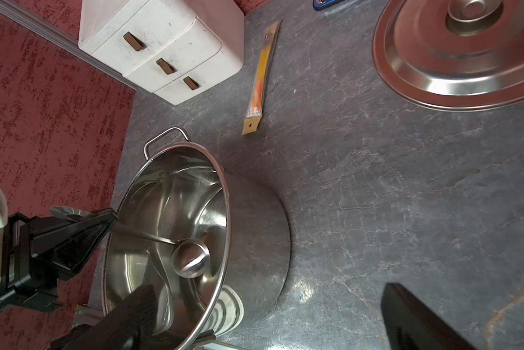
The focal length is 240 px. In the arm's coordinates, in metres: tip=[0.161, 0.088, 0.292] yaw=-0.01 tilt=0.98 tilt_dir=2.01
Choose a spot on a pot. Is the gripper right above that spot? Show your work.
Pot: at (186, 199)
Spot straight below the gripper: (386, 277)
Offset right in the picture ≈ -0.335 m
Offset up in the picture ≈ 0.129 m
Picture right, in the arm's axes = (cos(yaw), sin(yaw)) = (cos(-0.01), sin(-0.01)) = (1.000, -0.010)
Picture up, in the arm's axes = (-sin(yaw), cos(yaw)) = (0.010, 1.000)
Move = offset right · picture right + offset up · picture up = -0.335 · (1.000, -0.010) + 0.129 · (0.010, 1.000) = (-0.334, 0.132) m
New position = tip + move = (0.161, 0.088) + (-0.334, 0.132) = (-0.173, 0.220) m
Distance to move = √((-0.334)² + 0.132²) = 0.359 m
Lined up (within 0.02 m)? 0.359 ≥ 0.02, so no
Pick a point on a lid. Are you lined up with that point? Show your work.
Lid: at (499, 21)
Spot straight below the gripper: (386, 277)
Offset right in the picture ≈ 0.186 m
Offset up in the picture ≈ 0.288 m
Picture right, in the arm's axes = (cos(yaw), sin(yaw)) = (cos(-0.01), sin(-0.01)) = (1.000, -0.010)
Picture up, in the arm's axes = (-sin(yaw), cos(yaw)) = (0.010, 1.000)
Move = offset right · picture right + offset up · picture up = 0.186 · (1.000, -0.010) + 0.288 · (0.010, 1.000) = (0.189, 0.286) m
New position = tip + move = (0.161, 0.088) + (0.189, 0.286) = (0.350, 0.374) m
Distance to move = √(0.189² + 0.286²) = 0.343 m
Lined up (within 0.02 m)? 0.343 ≥ 0.02, so no
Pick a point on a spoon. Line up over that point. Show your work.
Spoon: at (191, 251)
Spot straight below the gripper: (386, 277)
Offset right in the picture ≈ -0.325 m
Offset up in the picture ≈ 0.036 m
Picture right, in the arm's axes = (cos(yaw), sin(yaw)) = (cos(-0.01), sin(-0.01)) = (1.000, -0.010)
Picture up, in the arm's axes = (-sin(yaw), cos(yaw)) = (0.010, 1.000)
Move = offset right · picture right + offset up · picture up = -0.325 · (1.000, -0.010) + 0.036 · (0.010, 1.000) = (-0.325, 0.039) m
New position = tip + move = (0.161, 0.088) + (-0.325, 0.039) = (-0.164, 0.127) m
Distance to move = √((-0.325)² + 0.039²) = 0.327 m
Lined up already (within 0.02 m)? 0.327 ≥ 0.02, so no
